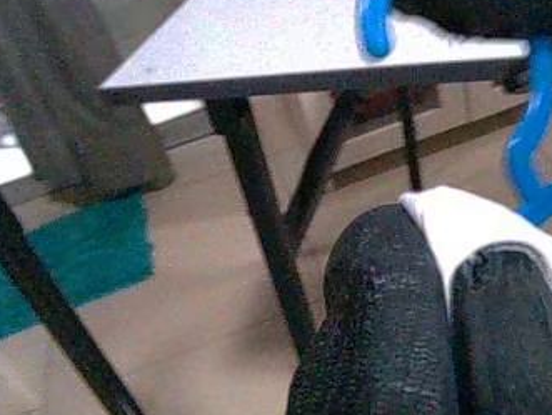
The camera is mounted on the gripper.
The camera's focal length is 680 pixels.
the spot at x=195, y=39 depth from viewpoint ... 58.9 centimetres
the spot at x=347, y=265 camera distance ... 8.0 centimetres
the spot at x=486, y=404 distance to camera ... 6.0 centimetres
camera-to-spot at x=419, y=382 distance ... 6.1 centimetres
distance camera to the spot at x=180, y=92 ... 53.1 centimetres
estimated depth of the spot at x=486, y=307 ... 7.0 centimetres
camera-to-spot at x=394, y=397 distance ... 6.0 centimetres
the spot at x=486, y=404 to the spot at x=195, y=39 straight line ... 56.0 centimetres
